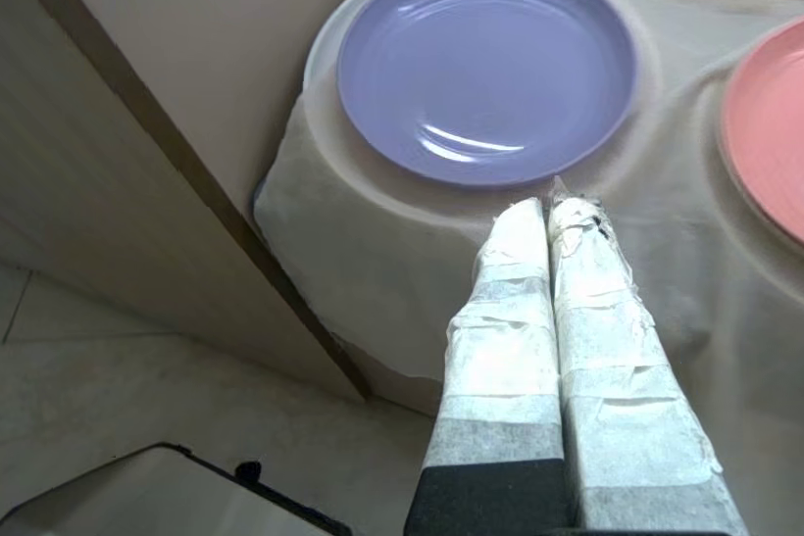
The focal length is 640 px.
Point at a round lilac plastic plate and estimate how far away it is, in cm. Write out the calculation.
Location: (487, 67)
Endpoints: (340, 102), (633, 32)
Size in pixels = sqrt((633 - 340)^2 + (102 - 32)^2) = 301 px
Actual size: about 20.2 cm
Depth = focal length * actual size / size in pixels = 640 * 20.2 / 301 = 43.0 cm
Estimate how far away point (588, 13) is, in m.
0.452
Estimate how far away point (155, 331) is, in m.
0.936
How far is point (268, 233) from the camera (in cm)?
44.8
